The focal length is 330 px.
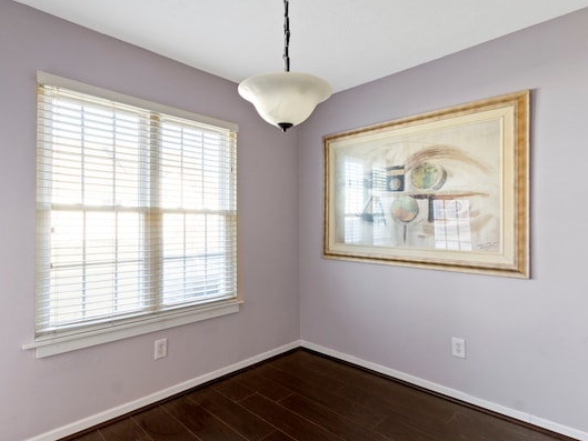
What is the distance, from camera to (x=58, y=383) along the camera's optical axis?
1909 millimetres

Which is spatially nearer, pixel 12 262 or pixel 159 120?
pixel 12 262

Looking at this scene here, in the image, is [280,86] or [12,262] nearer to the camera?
[280,86]

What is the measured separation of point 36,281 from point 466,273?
275 centimetres

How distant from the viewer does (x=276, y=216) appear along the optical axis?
10.6 feet

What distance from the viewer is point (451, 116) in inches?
97.2

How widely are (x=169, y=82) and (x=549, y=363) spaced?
10.3ft

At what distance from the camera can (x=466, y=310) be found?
242 centimetres

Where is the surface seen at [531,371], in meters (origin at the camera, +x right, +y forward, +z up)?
(1.50, 2.15, -0.96)

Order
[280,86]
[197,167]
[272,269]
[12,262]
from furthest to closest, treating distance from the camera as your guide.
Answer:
1. [272,269]
2. [197,167]
3. [12,262]
4. [280,86]

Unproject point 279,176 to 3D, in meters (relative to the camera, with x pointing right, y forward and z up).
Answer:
(-0.14, 3.26, 0.43)

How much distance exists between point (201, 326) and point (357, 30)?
7.84ft

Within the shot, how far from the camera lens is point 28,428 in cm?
180

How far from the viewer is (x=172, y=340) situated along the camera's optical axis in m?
2.44

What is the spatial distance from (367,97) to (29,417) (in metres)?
3.26

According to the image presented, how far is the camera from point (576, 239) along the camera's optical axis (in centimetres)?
200

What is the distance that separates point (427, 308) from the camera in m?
2.60

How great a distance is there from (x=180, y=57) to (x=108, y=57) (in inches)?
19.6

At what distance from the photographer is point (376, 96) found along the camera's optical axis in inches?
115

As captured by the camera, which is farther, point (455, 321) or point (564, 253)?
point (455, 321)

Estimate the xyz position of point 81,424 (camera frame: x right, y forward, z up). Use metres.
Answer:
(-1.30, 1.98, -1.25)

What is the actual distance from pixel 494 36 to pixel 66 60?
2708mm

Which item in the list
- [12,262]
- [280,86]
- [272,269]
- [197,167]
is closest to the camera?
[280,86]
